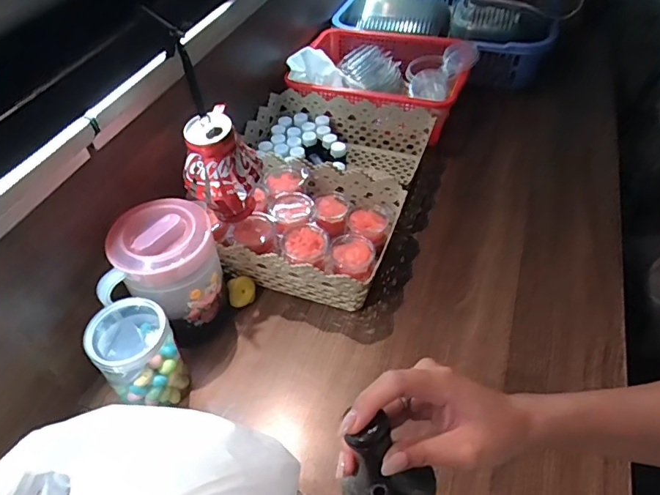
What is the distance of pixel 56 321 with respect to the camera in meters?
0.527

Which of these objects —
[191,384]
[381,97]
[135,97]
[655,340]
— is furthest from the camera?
[655,340]

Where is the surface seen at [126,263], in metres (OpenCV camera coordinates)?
(-0.221, 0.018, 0.514)

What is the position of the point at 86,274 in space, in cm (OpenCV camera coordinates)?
(-29.0, 3.2, 56.1)

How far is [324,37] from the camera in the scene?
3.362 ft

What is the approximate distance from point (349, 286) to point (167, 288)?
8.36 inches

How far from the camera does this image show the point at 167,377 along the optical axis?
0.531 meters

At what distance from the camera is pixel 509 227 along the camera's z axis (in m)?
0.746

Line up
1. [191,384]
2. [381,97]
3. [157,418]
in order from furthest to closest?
[381,97], [191,384], [157,418]

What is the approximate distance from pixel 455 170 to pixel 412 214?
0.550 ft

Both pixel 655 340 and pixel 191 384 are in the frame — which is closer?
pixel 191 384

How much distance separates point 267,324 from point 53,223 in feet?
0.939

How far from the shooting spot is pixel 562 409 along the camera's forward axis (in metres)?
0.362

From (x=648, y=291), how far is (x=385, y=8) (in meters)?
0.973

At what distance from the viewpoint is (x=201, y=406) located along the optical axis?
572 millimetres

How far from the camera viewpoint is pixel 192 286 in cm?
55.2

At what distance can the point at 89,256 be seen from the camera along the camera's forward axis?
56.4cm

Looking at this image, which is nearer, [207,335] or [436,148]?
[207,335]

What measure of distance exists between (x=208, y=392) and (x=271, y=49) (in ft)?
2.023

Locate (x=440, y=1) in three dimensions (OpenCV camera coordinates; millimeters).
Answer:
(242, -544, 1091)

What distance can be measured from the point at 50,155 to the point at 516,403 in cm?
46.7

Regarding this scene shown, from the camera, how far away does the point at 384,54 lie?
958 mm

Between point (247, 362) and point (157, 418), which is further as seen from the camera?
point (247, 362)
